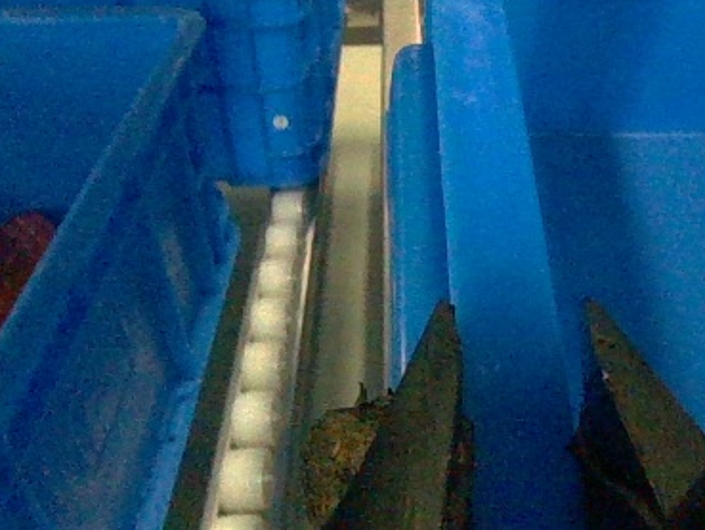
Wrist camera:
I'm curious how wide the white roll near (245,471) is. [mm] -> 25
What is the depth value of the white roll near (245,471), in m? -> 0.39
